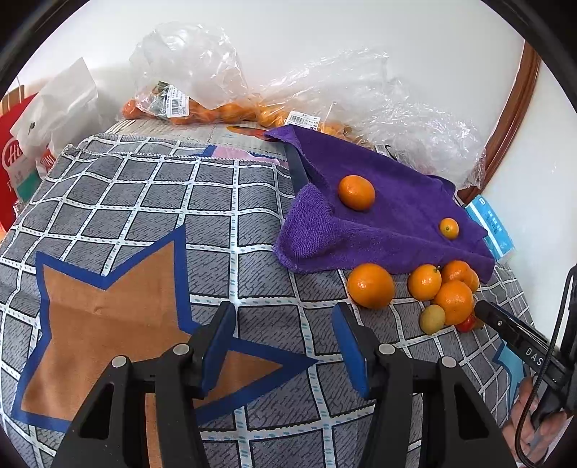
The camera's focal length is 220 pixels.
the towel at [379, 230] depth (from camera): 6.2 in.
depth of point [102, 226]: 5.0 in.
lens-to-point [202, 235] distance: 6.0 in.
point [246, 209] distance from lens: 7.0 in.
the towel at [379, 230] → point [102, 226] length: 8.4 in.
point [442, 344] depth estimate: 5.8 in.
